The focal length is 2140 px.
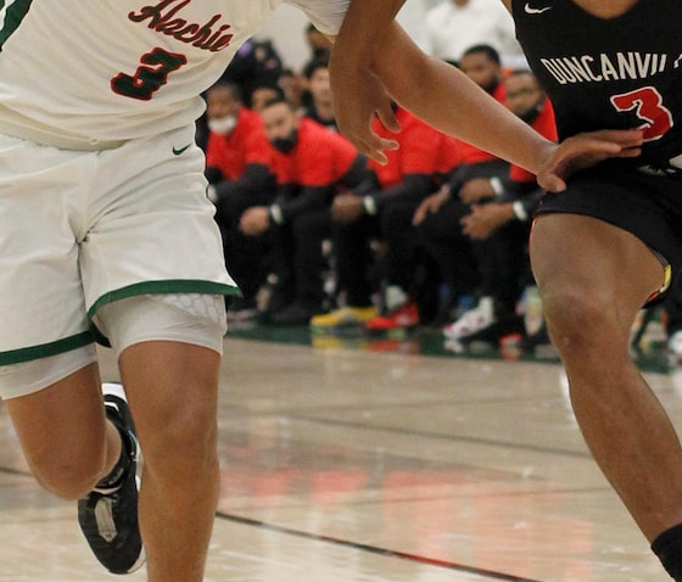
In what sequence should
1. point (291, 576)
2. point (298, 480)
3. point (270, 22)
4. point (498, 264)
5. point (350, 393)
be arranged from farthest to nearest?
point (270, 22), point (498, 264), point (350, 393), point (298, 480), point (291, 576)

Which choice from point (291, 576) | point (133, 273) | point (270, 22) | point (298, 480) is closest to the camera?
point (133, 273)

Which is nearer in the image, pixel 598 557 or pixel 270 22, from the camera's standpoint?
pixel 598 557

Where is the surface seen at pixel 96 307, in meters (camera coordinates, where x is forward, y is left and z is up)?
(4.12, 0.47, -0.03)

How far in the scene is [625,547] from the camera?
5.56 metres

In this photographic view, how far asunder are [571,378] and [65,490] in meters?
1.12

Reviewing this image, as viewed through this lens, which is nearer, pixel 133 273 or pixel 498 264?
pixel 133 273

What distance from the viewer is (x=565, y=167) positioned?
4269 millimetres

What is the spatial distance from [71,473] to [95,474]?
7 cm

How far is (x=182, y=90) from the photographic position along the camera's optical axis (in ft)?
13.9

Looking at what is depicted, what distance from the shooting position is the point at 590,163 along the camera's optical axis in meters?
4.27

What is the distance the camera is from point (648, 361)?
1022 centimetres

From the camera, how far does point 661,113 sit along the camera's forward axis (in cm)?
419

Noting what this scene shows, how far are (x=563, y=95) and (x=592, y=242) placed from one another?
356 millimetres

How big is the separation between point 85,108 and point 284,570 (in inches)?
64.9

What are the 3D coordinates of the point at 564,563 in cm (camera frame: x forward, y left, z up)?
(536, -56, -68)

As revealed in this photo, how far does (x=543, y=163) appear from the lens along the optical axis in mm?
4329

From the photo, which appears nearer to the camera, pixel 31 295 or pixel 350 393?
pixel 31 295

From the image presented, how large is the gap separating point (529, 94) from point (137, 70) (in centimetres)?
681

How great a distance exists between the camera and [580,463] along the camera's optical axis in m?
7.15

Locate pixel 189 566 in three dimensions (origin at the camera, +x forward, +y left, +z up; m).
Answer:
(4.10, 0.29, -0.52)

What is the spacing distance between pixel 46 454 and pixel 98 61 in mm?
797

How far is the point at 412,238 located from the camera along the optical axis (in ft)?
40.3
